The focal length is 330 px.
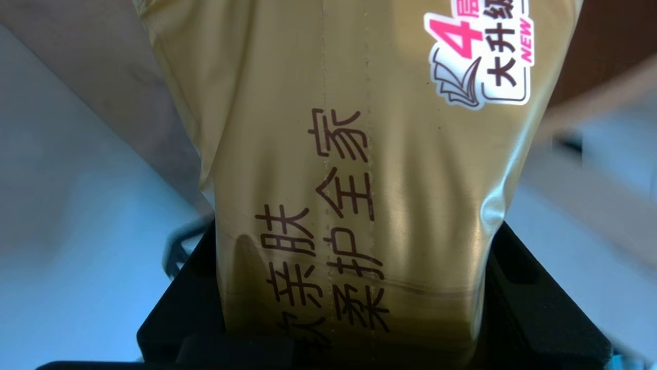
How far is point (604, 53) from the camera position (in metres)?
0.216

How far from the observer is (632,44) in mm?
209

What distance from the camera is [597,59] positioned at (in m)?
0.217

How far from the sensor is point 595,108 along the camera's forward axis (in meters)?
0.205

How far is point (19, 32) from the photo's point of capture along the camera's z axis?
59.7cm

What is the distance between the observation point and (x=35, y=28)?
596 mm

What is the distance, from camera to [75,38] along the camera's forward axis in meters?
0.615

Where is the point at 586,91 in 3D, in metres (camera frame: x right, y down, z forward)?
(0.164, -0.062, 0.212)

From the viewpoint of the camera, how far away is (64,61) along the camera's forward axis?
63.5 centimetres

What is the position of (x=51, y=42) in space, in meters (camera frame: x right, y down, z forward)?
(-0.514, -0.271, 0.613)

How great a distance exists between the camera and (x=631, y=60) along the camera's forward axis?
205 mm

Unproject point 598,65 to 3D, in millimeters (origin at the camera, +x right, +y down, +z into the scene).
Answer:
(174, -81, 215)
